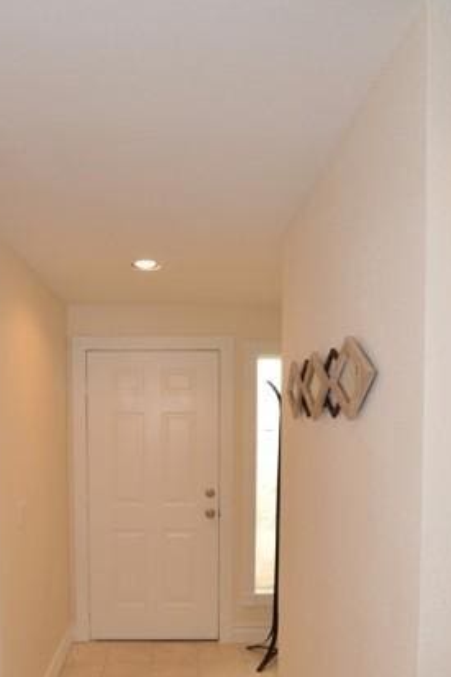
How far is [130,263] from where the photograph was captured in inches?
111

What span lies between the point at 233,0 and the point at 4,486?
6.36ft

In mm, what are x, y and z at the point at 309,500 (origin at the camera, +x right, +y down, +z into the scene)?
(286, 560, 1870)

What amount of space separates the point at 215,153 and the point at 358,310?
0.64 meters

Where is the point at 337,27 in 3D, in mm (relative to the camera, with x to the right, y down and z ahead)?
(206, -578, 1219)

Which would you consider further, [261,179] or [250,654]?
[250,654]

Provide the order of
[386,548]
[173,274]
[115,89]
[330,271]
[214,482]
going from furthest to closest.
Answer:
[214,482] → [173,274] → [330,271] → [115,89] → [386,548]

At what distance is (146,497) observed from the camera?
3.73 metres

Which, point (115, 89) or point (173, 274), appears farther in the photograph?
point (173, 274)

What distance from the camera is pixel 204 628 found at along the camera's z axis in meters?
3.64

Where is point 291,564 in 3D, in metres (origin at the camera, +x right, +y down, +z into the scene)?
(0.26, 0.89, 2.08)

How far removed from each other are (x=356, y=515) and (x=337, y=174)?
37.4 inches

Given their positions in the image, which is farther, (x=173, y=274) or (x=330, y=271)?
(x=173, y=274)

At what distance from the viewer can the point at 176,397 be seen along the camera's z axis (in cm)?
384

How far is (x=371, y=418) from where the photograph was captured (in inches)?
51.2

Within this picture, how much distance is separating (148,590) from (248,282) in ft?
7.21

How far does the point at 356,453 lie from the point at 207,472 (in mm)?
2508

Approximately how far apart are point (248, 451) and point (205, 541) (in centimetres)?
70

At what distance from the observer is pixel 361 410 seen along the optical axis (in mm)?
1373

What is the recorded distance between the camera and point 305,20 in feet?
3.93

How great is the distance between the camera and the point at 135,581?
144 inches

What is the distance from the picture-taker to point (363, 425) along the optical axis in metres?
1.36

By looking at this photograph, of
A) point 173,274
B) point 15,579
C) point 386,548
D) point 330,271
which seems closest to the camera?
point 386,548
